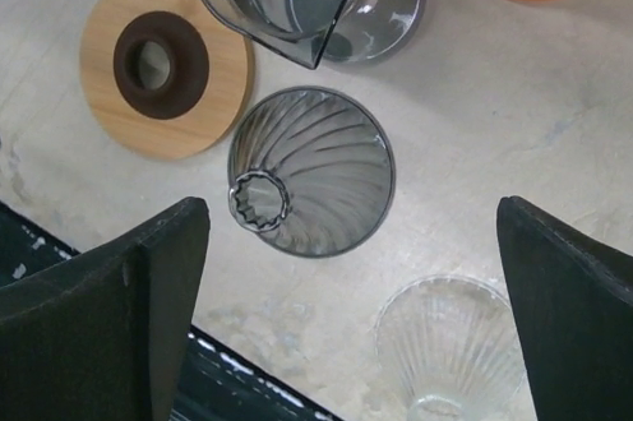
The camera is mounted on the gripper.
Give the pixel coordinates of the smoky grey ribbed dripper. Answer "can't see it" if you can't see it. (317,171)
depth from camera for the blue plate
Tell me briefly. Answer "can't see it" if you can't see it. can't see it
